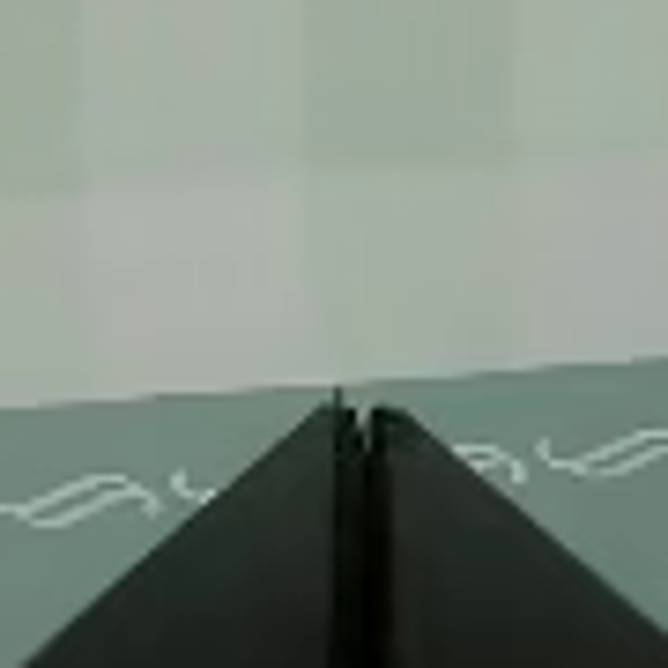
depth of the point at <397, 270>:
334 millimetres.
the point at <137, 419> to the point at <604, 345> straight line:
89 millimetres.
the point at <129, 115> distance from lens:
323 millimetres.
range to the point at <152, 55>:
321 millimetres.
